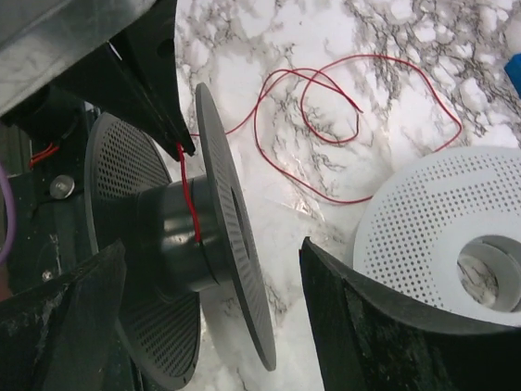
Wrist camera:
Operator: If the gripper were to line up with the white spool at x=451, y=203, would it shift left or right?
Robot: Right
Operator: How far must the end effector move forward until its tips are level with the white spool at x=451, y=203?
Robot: 3.7 inches
